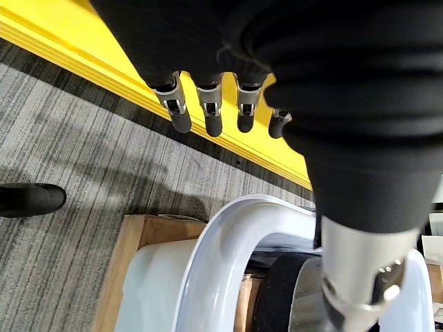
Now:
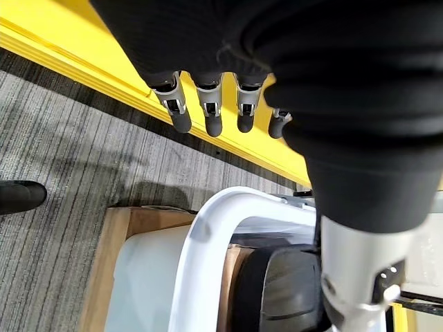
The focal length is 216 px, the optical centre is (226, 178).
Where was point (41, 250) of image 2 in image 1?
[56, 255]
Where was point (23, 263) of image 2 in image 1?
[38, 268]
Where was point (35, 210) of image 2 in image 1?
[54, 214]
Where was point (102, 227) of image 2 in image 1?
[118, 235]
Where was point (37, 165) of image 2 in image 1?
[59, 169]
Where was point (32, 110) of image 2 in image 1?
[58, 115]
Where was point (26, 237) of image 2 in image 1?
[43, 241]
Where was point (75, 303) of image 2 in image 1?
[86, 313]
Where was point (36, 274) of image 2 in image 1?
[49, 280]
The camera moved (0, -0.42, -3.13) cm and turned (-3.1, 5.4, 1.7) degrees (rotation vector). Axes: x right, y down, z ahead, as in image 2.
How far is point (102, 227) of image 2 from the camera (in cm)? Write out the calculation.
Same point in image 1: (118, 235)
Lens distortion: small
Corrected for the turn = (118, 235) rotated by (3.1, -5.4, -1.7) degrees = (95, 229)
Parallax in x = 95 − 102 = -7 px, too small to triangulate
Depth ≈ 50.4 cm
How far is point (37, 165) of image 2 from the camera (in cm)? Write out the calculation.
Same point in image 1: (59, 169)
Lens distortion: small
Corrected for the turn = (59, 169) rotated by (3.1, -5.4, -1.7) degrees = (23, 162)
Parallax in x = 23 − 37 = -14 px
Pixels from centre = 23 − 226 = -203 px
Depth = (focal length × move right − pixels from centre × move ahead) / parallax = (216 × 0 − (-203) × (-3.13)) / (-14) = (0 − 635.39) / (-14) = -635.39 / (-14) = 45.4 cm
